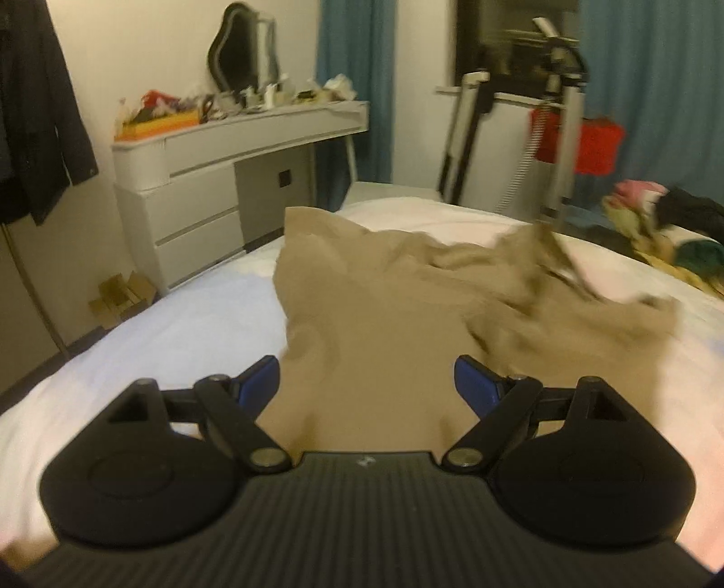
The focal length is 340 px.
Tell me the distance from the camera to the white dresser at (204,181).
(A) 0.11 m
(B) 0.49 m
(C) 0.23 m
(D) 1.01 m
D

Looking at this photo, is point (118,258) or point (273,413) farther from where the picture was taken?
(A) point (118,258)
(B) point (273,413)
A

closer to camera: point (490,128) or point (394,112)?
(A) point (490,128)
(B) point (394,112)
A

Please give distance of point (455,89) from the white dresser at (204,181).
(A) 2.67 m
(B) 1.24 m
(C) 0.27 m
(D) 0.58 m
B

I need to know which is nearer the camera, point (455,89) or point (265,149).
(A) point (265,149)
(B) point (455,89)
A

